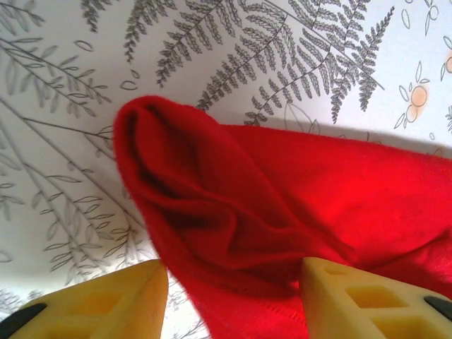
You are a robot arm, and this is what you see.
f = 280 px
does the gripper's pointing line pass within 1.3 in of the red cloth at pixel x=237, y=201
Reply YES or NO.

YES

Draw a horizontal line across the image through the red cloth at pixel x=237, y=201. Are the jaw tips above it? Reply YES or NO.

NO

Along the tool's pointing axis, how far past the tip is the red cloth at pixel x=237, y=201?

1.6 cm

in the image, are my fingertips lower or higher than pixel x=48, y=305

higher

